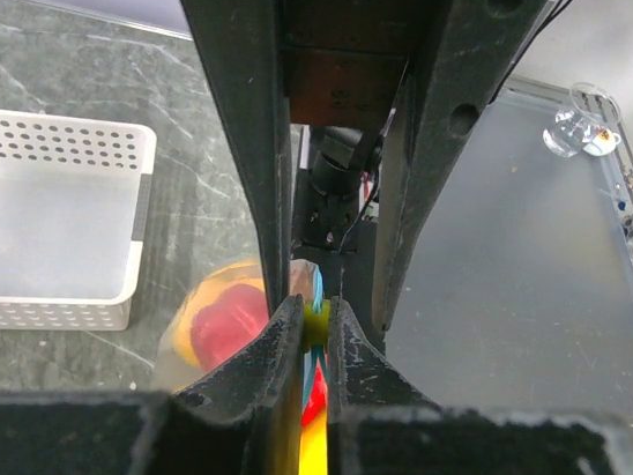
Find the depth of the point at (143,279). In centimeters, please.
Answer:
Seen from the camera, the point at (143,279) lies at a depth of 53.6 centimeters.
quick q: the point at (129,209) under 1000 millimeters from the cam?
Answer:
yes
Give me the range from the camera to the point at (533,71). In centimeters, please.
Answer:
The point at (533,71) is at a depth of 93.6 centimeters.
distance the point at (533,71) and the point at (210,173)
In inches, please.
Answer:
The distance of the point at (533,71) from the point at (210,173) is about 26.3 inches.
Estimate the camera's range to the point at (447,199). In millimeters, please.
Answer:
The camera sees the point at (447,199) at a depth of 690 millimeters.
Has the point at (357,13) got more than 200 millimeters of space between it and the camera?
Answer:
no
